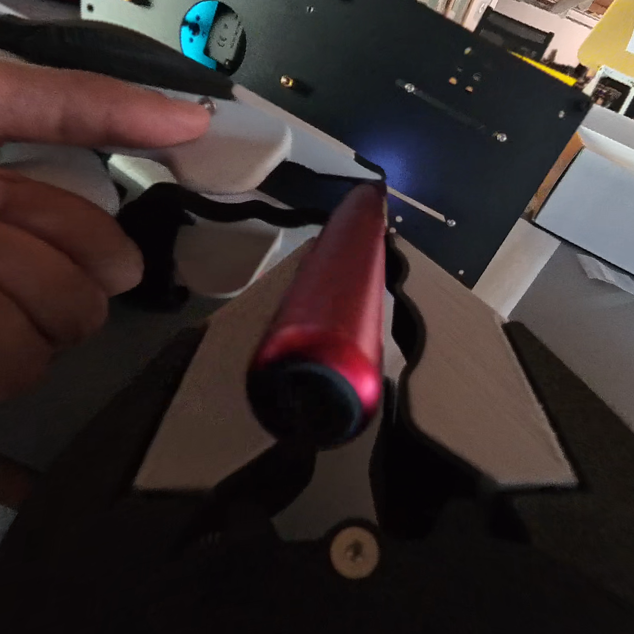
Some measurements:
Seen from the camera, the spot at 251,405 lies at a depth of 69 millimetres.
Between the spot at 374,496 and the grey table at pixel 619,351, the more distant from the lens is the grey table at pixel 619,351.
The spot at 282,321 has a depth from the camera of 67 millimetres.
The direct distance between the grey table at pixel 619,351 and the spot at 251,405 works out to 300 millimetres.
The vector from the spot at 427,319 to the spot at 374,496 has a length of 83 millimetres.
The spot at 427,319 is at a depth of 94 millimetres.
